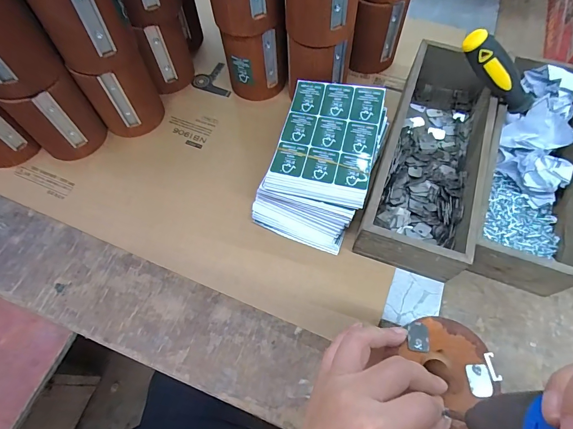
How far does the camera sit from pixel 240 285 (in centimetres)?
37.7

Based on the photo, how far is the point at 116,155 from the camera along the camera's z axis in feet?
1.470

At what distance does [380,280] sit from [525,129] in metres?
0.240

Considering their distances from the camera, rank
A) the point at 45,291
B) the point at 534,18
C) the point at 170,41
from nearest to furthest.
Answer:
1. the point at 45,291
2. the point at 170,41
3. the point at 534,18

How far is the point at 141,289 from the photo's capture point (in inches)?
14.93

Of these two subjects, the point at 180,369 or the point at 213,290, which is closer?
the point at 180,369

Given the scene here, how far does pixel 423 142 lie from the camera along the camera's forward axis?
1.383 feet

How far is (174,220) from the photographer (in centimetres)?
41.0

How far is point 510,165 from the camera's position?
1.319 ft

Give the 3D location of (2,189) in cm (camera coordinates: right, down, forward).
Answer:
(-36.9, -3.2, 44.8)

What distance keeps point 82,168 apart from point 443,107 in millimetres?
477

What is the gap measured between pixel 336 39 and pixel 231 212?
9.01 inches

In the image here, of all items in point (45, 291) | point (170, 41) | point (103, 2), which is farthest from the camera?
point (170, 41)

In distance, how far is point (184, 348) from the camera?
35.1 centimetres

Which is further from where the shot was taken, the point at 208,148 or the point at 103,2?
the point at 208,148

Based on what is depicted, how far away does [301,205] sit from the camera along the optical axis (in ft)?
1.213

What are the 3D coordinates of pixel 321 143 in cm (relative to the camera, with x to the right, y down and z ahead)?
(3.8, -7.8, 37.7)

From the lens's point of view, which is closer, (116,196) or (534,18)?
(116,196)

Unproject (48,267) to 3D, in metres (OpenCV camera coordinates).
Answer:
(-0.276, 0.061, 0.399)

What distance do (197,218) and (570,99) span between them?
1.518ft

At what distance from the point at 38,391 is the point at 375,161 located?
0.628 metres

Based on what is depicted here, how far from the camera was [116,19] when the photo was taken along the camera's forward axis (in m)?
0.352

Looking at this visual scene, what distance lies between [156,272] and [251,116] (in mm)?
243
